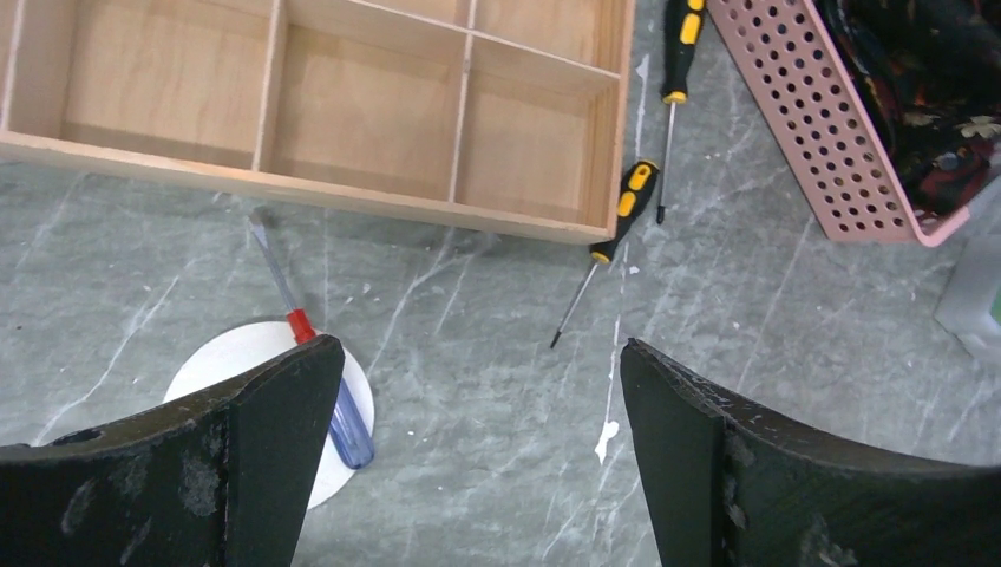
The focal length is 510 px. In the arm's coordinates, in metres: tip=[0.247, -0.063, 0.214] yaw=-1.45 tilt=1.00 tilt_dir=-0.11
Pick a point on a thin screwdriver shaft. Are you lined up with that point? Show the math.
Thin screwdriver shaft: at (586, 282)
Spot straight below the gripper: (385, 331)
Gap right in the picture ≈ 0.147 m
Gap up in the picture ≈ 0.038 m
Picture right, in the arm's axes = (cos(yaw), sin(yaw)) = (cos(-1.45), sin(-1.45)) = (0.121, -0.993)
Picture up, in the arm's axes = (-sin(yaw), cos(yaw)) = (0.993, 0.121)
Move = gap right · picture right + gap up · picture up = 0.147 · (0.121, -0.993) + 0.038 · (0.993, 0.121) = (0.056, -0.141) m
New position = tip + move = (0.247, -0.063) + (0.056, -0.141) = (0.303, -0.204) m
Distance to move = √(0.056² + (-0.141)²) = 0.152 m
Lined up (within 0.02 m)? 0.152 ≥ 0.02, so no
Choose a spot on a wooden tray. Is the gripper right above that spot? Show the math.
Wooden tray: at (429, 111)
Spot straight below the gripper: (385, 331)
Gap right in the picture ≈ 0.023 m
Gap up in the picture ≈ 0.150 m
Picture right, in the arm's axes = (cos(yaw), sin(yaw)) = (cos(-1.45), sin(-1.45)) = (0.121, -0.993)
Picture up, in the arm's axes = (-sin(yaw), cos(yaw)) = (0.993, 0.121)
Move = gap right · picture right + gap up · picture up = 0.023 · (0.121, -0.993) + 0.150 · (0.993, 0.121) = (0.152, -0.005) m
New position = tip + move = (0.247, -0.063) + (0.152, -0.005) = (0.399, -0.068) m
Distance to move = √(0.152² + (-0.005)²) = 0.152 m
Lined up (within 0.02 m)? 0.152 ≥ 0.02, so no
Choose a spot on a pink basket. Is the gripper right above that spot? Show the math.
Pink basket: at (773, 30)
Spot straight below the gripper: (385, 331)
Gap right in the picture ≈ 0.281 m
Gap up in the picture ≈ 0.237 m
Picture right, in the arm's axes = (cos(yaw), sin(yaw)) = (cos(-1.45), sin(-1.45)) = (0.121, -0.993)
Picture up, in the arm's axes = (-sin(yaw), cos(yaw)) = (0.993, 0.121)
Move = gap right · picture right + gap up · picture up = 0.281 · (0.121, -0.993) + 0.237 · (0.993, 0.121) = (0.269, -0.250) m
New position = tip + move = (0.247, -0.063) + (0.269, -0.250) = (0.516, -0.313) m
Distance to move = √(0.269² + (-0.250)²) = 0.367 m
Lined up (within 0.02 m)? 0.367 ≥ 0.02, so no
